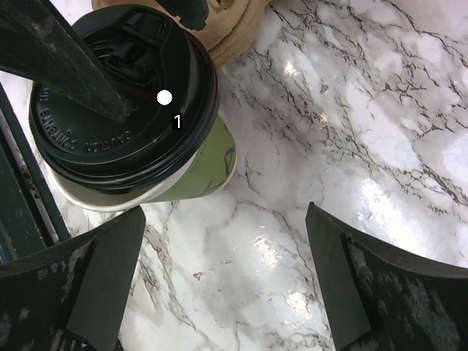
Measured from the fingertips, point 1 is 6.6 centimetres away.
